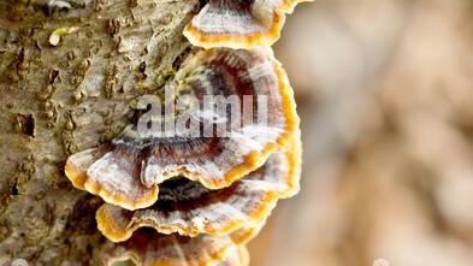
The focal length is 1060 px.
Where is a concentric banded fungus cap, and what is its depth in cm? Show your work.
Position in the image: (195, 130)
Edges: (82, 188), (287, 82)
Span in the image = sqrt((287 - 82)**2 + (188 - 82)**2) = 231 px
True span ~ 4.8 cm
Depth = focal length * true span / span in the image = 1060 * 4.8 / 231 = 22.0 cm
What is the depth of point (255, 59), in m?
0.228
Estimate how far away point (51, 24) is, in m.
0.195
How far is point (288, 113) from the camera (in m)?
0.225
